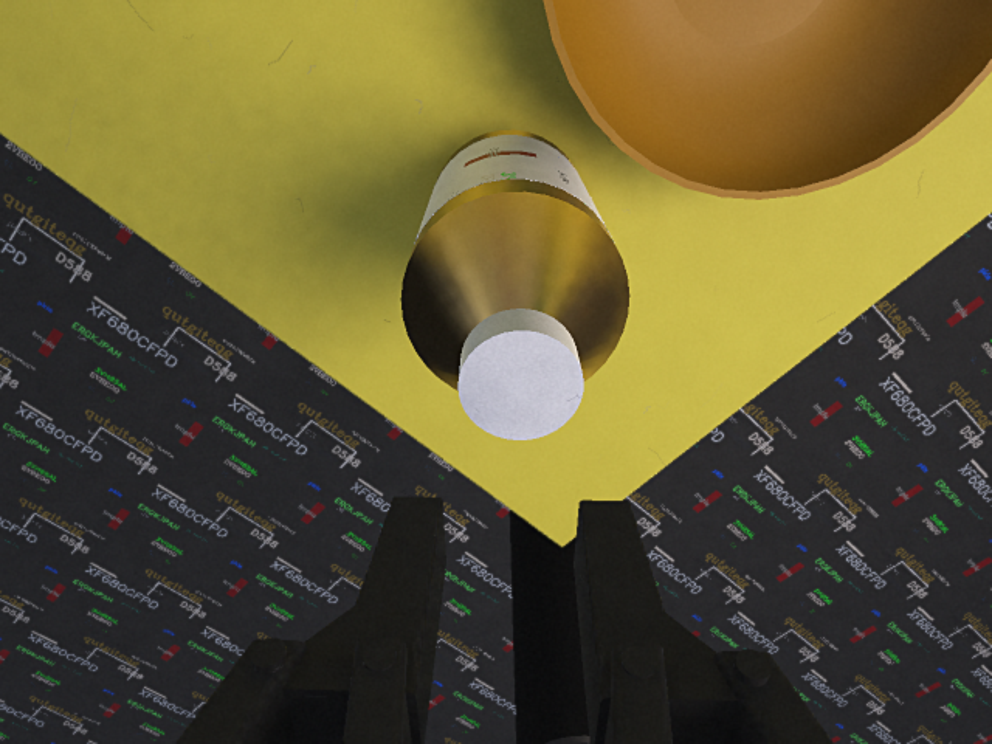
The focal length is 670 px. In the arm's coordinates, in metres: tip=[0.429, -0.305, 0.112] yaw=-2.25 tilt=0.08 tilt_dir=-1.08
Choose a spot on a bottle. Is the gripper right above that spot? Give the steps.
Bottle: pixel (512, 279)
Spot straight below the gripper: (506, 411)
Gap right in the picture: about 0.001 m
Gap up in the picture: about 0.025 m
Picture right, in the arm's axes = (cos(yaw), sin(yaw)) = (cos(-2.25), sin(-2.25)) = (-0.628, -0.778)
Picture up, in the arm's axes = (-sin(yaw), cos(yaw)) = (0.778, -0.628)
Move = gap right * picture right + gap up * picture up = 0.001 * (-0.628, -0.778) + 0.025 * (0.778, -0.628) = (0.019, -0.016) m
New position = tip + move = (0.429, -0.305) + (0.019, -0.016) = (0.448, -0.321) m
Distance to move = sqrt(0.019^2 + (-0.016)^2) = 0.025 m
Lined up (within 0.02 m)? 0.025 >= 0.02, so no
